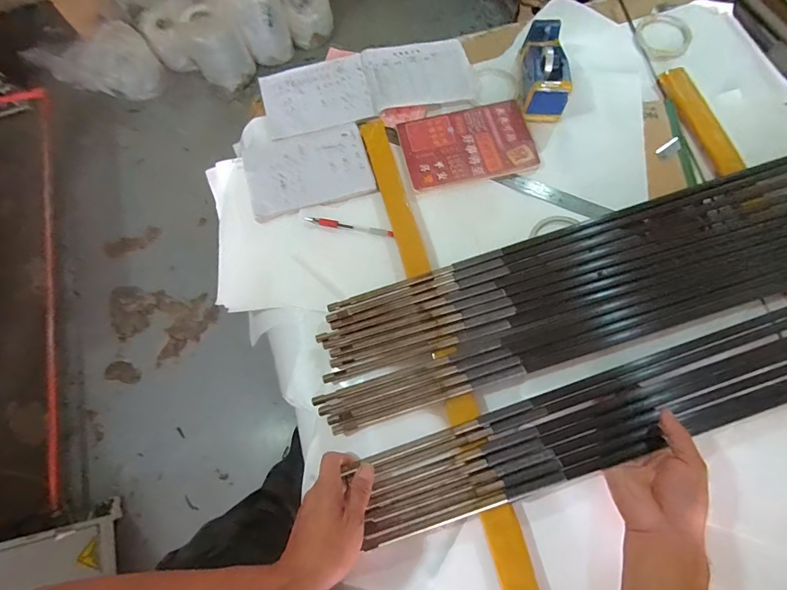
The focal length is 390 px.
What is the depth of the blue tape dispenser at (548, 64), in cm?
63.7
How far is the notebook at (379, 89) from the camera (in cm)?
67.9
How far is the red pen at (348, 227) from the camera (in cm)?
59.4
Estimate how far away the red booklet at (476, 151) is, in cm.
63.1
